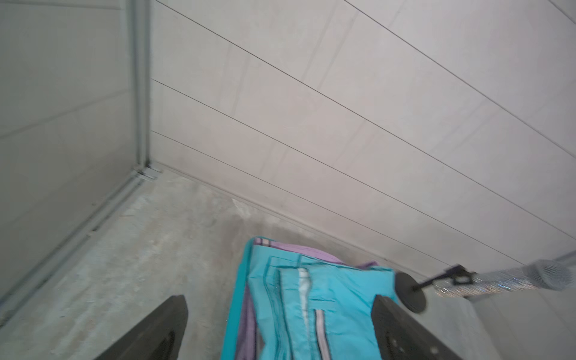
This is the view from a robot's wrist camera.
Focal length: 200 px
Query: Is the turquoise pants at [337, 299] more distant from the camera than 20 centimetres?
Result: Yes
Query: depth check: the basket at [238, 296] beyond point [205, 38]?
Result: No
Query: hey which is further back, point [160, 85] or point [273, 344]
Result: Point [160, 85]
